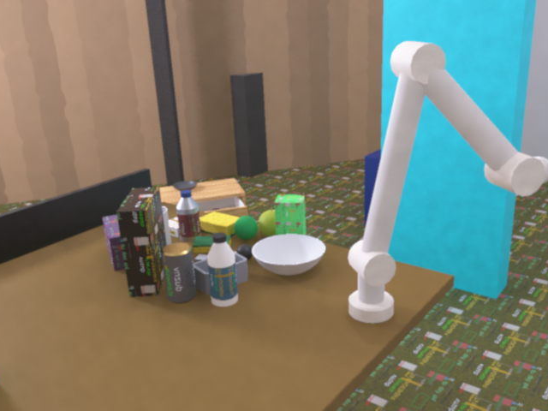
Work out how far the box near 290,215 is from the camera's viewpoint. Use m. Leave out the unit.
1.45
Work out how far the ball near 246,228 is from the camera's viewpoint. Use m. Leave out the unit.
1.53
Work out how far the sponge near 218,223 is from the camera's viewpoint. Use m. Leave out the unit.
1.59
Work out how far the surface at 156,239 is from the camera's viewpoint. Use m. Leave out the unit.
1.30
